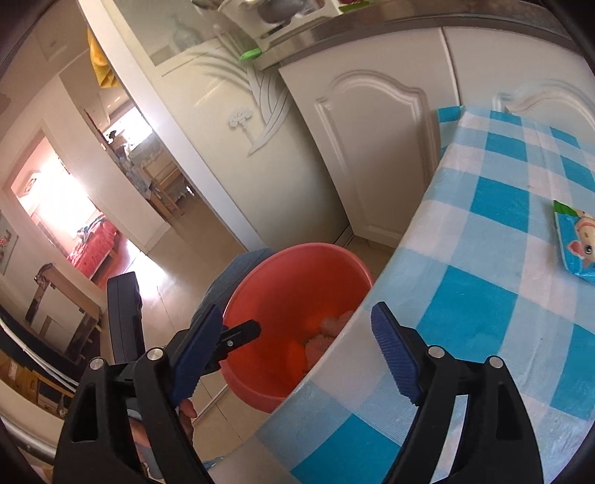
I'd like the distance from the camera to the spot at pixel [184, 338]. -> 8.0 cm
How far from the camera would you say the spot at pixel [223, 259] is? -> 136.6 cm
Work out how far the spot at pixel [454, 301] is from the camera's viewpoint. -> 11.5 cm
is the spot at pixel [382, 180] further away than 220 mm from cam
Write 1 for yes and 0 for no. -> 1
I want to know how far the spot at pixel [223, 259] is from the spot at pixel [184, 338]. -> 135.4 cm
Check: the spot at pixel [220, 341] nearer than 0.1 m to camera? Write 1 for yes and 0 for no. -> 0
